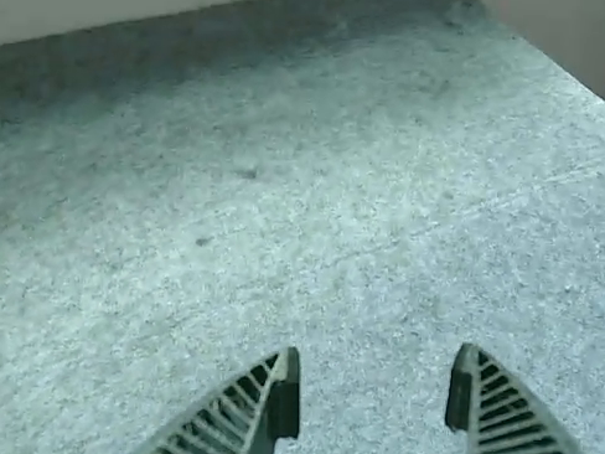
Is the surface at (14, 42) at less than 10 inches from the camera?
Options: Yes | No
No
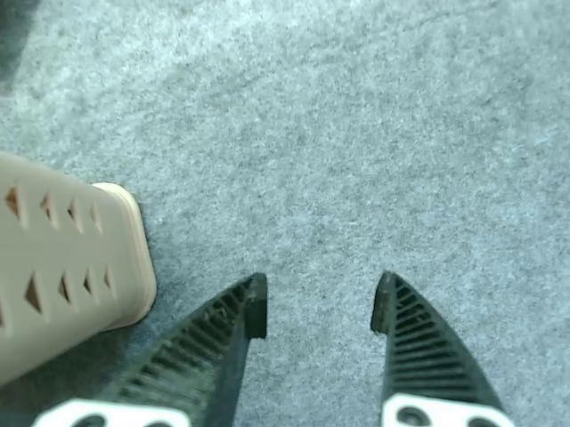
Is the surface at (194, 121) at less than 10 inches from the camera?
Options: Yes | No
Yes
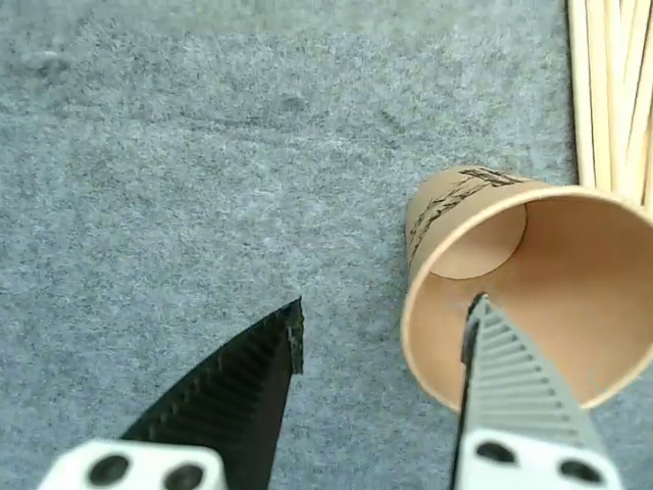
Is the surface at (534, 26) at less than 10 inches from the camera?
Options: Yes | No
Yes
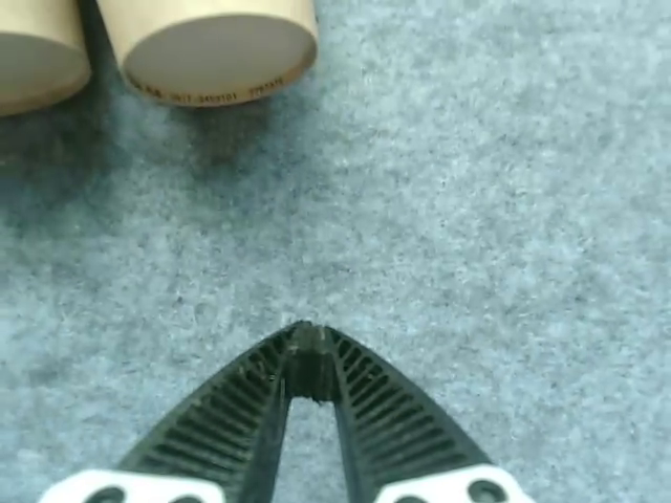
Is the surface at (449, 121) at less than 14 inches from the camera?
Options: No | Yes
Yes
